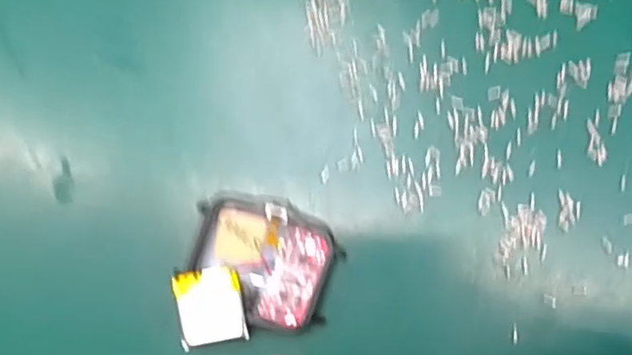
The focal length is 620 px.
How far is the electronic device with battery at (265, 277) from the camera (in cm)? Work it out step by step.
Endpoints: (172, 275), (331, 275)
Actual size ~ 5.1 cm
Size in pixels = 331 - 172 = 159 px
Depth = focal length * actual size / size in pixels = 620 * 5.1 / 159 = 19.9 cm
